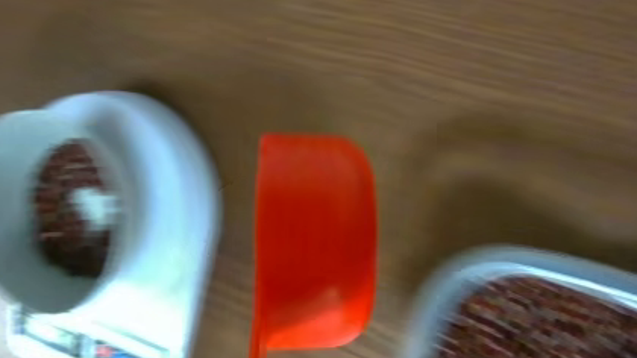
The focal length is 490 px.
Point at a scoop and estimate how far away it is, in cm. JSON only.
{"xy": [316, 184], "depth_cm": 11.4}
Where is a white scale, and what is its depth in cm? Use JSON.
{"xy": [117, 345], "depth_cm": 36.3}
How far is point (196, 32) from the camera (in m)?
0.326
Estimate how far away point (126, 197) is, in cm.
28.0
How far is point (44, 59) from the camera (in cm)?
36.9
